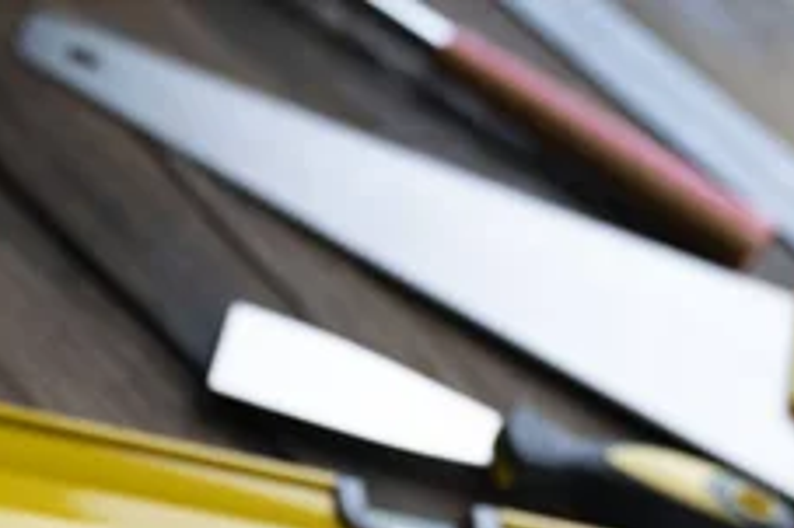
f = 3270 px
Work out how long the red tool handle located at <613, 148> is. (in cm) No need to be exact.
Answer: 13 centimetres
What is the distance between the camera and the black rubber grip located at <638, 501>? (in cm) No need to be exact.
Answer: 104 centimetres
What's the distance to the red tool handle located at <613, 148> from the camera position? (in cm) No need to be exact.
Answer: 117 centimetres
